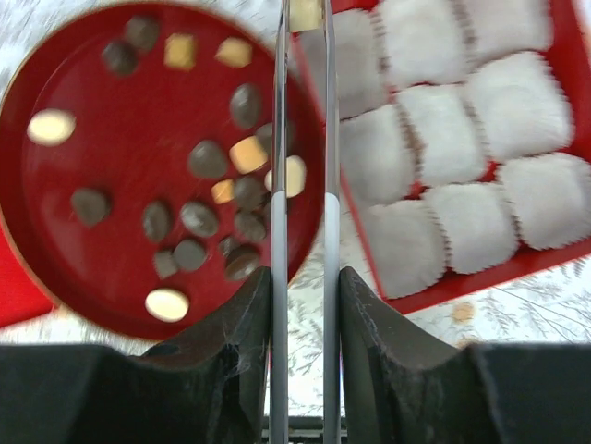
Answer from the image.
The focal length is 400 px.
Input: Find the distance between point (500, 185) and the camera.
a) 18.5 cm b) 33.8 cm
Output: b
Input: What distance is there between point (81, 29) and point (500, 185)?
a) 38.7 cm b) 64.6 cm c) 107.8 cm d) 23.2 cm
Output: a
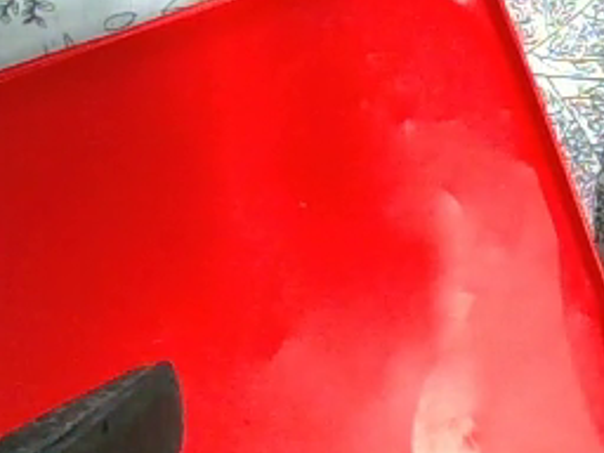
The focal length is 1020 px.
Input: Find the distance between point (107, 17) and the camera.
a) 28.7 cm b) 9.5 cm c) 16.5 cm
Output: a
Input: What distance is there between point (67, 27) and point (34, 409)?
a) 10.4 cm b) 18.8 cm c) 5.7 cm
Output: a
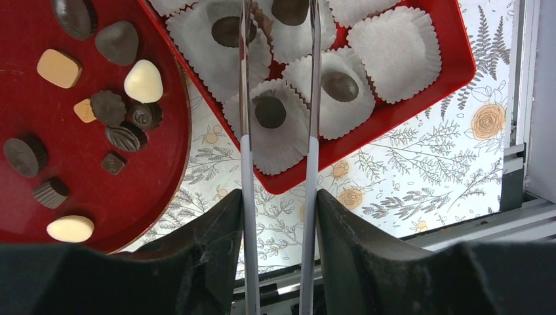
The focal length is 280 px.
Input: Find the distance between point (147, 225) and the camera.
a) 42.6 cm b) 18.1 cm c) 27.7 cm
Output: c
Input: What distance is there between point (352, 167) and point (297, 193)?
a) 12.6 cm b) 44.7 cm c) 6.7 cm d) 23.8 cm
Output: c
